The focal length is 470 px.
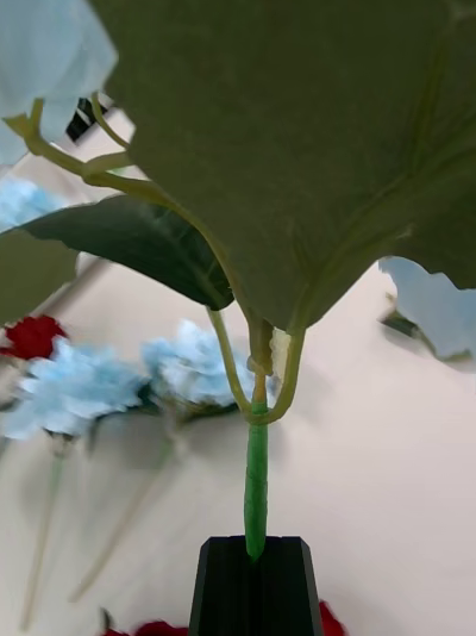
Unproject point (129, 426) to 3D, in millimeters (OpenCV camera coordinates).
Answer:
(-122, 122, 525)

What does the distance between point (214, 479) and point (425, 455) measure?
0.190 m

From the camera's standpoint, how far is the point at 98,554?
45.6cm

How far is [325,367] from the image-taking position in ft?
1.450

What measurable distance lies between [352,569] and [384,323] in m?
0.205

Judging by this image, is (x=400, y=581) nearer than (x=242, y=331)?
Yes

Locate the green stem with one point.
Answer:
(257, 496)

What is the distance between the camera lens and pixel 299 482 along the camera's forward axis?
39.5 centimetres

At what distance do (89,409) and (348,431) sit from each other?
0.229 m

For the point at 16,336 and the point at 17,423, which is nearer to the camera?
the point at 17,423

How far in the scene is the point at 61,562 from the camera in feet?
1.553

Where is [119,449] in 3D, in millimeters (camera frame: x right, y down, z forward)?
(-130, 144, 514)

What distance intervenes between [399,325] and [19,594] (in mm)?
464

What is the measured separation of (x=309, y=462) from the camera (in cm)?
40.0

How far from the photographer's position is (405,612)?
12.25 inches

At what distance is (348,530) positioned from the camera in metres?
0.356

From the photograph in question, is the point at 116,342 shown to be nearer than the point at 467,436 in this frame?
No

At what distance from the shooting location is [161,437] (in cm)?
49.4
